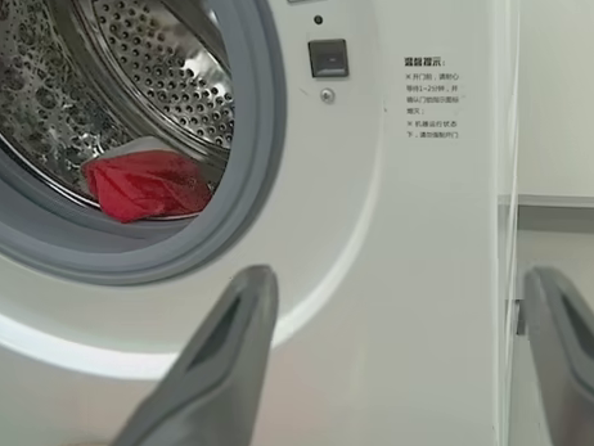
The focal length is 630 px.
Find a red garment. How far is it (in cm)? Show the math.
Pixel: (149, 184)
Edges: (92, 192), (202, 177)
Size in pixels = √((202 - 92)² + (192 - 177)²) = 111 px
Physical size ≈ 9.4 cm
Distance = focal length × physical size / size in pixels = 630 × 9.4 / 111 = 53.4 cm
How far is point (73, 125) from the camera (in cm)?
65.7
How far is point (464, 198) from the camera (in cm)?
33.6
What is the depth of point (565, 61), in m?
0.833
